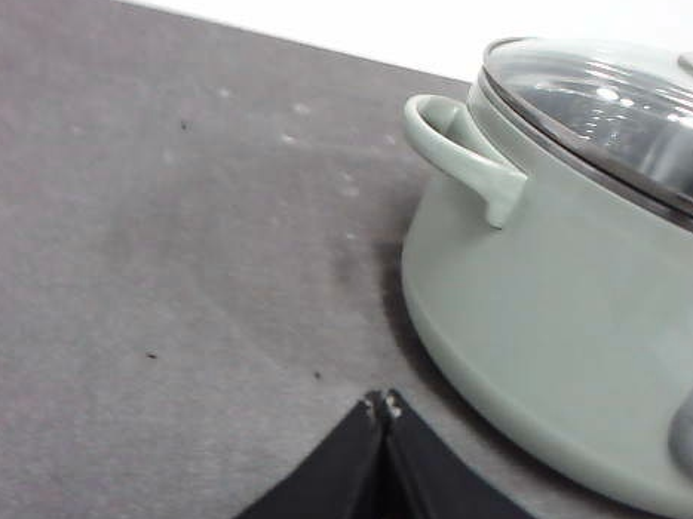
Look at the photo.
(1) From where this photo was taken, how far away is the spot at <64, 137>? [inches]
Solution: Roughly 17.1 inches.
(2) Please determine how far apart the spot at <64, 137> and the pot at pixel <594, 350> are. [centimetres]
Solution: 34.5 centimetres or so.
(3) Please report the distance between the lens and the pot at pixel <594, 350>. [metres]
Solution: I'd say 0.248 metres.
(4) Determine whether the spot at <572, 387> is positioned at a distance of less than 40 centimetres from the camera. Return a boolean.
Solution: True
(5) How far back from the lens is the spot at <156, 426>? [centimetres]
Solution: The camera is 26.8 centimetres from the spot at <156, 426>.
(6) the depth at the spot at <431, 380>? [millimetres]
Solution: 333 millimetres, roughly.
